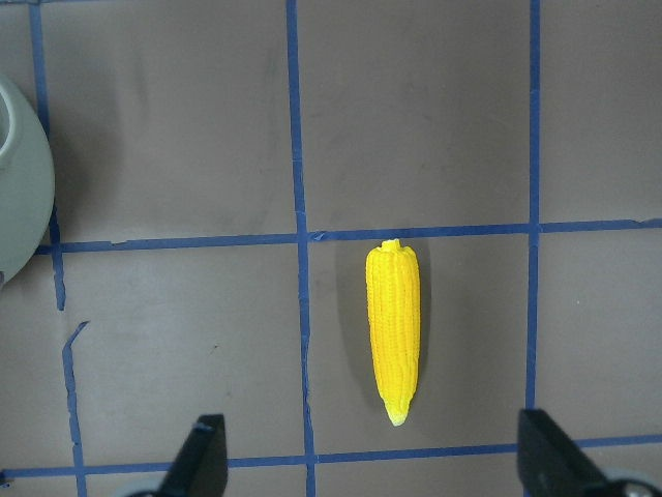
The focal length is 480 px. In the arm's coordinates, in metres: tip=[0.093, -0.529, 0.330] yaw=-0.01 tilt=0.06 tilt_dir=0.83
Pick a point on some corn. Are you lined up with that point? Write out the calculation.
Corn: at (391, 264)
Spot straight below the gripper: (335, 288)
Gap right in the picture ≈ 0.052 m
Gap up in the picture ≈ 0.027 m
Picture right, in the arm's axes = (cos(yaw), sin(yaw)) = (cos(-0.01), sin(-0.01)) = (1.000, -0.010)
Picture up, in the arm's axes = (-sin(yaw), cos(yaw)) = (0.010, 1.000)
Move = gap right * picture right + gap up * picture up = 0.052 * (1.000, -0.010) + 0.027 * (0.010, 1.000) = (0.052, 0.026) m
Target = tip + move = (0.093, -0.529) + (0.052, 0.026) = (0.145, -0.503) m
Length of the move = sqrt(0.052^2 + 0.026^2) = 0.058 m
Lined up (within 0.02 m)? 0.058 >= 0.02, so no
